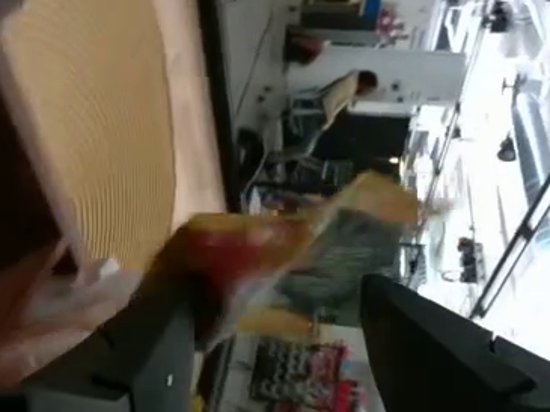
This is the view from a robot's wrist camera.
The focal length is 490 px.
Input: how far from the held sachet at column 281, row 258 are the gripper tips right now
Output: 1.3 cm
